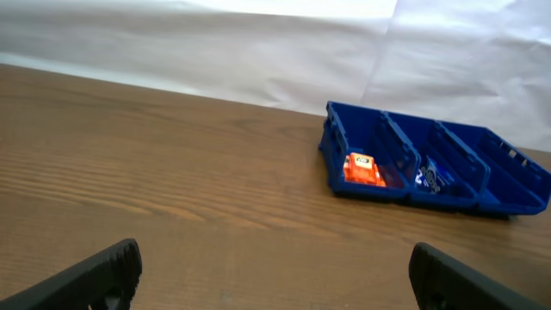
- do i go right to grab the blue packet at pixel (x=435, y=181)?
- Yep
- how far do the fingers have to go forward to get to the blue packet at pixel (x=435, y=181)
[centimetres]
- 28.8 centimetres
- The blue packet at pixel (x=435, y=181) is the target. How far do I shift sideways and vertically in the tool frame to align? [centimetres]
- Right by 22.3 centimetres, down by 13.9 centimetres
